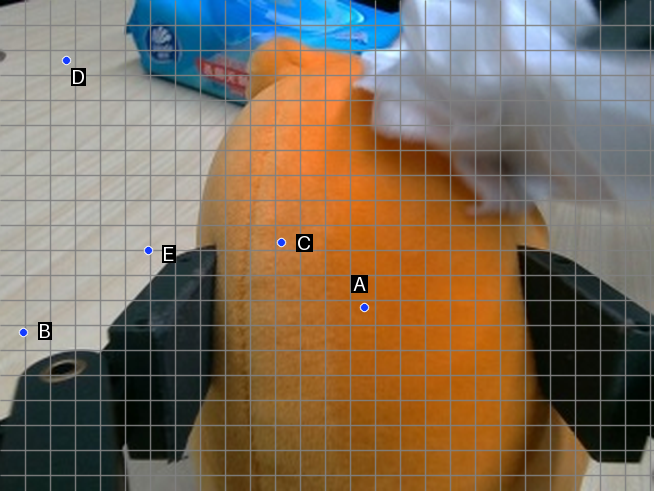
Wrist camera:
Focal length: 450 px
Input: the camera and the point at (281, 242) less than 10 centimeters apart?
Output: yep
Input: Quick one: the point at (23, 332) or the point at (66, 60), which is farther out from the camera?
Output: That would be the point at (66, 60).
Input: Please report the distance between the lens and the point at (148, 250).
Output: That's 22.0 centimeters.
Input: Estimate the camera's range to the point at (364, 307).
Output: Somewhere near 7.7 centimeters.
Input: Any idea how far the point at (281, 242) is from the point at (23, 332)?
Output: Close to 15.7 centimeters.
